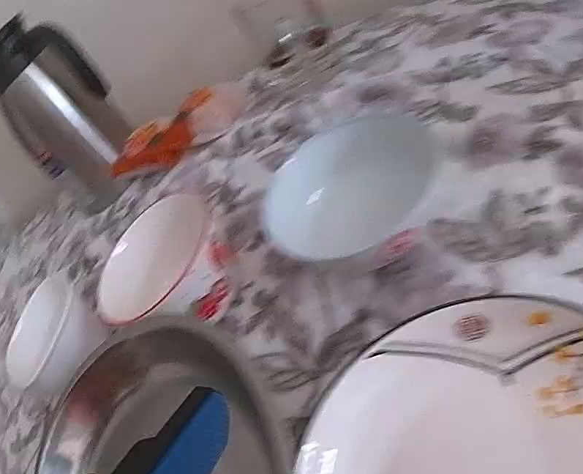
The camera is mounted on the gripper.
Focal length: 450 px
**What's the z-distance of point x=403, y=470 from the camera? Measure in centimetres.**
19.6

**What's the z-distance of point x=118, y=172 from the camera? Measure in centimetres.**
53.6

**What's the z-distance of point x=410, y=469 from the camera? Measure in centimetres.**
19.5

